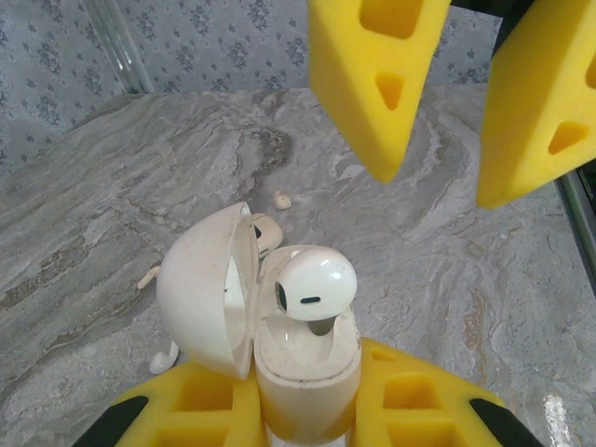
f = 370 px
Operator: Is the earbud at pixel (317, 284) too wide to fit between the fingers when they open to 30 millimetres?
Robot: No.
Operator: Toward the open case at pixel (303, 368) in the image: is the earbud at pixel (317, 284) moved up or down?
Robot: Down.
